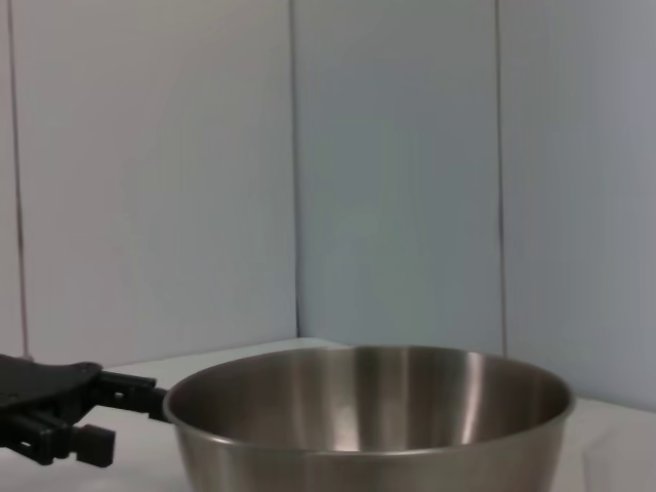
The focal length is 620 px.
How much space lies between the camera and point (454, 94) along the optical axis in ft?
2.540

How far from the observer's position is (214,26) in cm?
95.4

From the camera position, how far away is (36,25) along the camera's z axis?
807mm

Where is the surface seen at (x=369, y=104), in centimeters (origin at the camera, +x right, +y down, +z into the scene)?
(5.0, -20.7, 89.5)

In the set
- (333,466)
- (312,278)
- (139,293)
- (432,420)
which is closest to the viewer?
(333,466)

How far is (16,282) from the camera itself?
80.0cm

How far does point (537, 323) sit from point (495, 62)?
0.999 ft

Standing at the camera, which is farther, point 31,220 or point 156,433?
point 31,220

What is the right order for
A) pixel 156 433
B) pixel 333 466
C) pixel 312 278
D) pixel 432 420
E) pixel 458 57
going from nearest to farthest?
pixel 333 466, pixel 432 420, pixel 156 433, pixel 458 57, pixel 312 278

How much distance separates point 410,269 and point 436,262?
0.047 meters

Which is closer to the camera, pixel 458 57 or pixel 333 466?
pixel 333 466

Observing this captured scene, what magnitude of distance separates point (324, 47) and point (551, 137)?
0.432 m

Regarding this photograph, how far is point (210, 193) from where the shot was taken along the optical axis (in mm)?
953

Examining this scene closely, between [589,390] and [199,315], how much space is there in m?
0.557

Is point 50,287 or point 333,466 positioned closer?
point 333,466

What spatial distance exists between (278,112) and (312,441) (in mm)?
694

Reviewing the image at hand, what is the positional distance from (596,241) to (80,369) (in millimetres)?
497

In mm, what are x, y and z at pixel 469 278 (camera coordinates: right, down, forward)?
(168, 38, 772)

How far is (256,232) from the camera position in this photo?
100.2 centimetres

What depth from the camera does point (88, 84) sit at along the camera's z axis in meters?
0.846

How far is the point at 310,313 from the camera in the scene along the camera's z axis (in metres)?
1.041

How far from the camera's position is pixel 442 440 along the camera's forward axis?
1.366ft

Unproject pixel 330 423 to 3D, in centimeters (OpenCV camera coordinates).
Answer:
(-0.3, 12.5, 44.1)
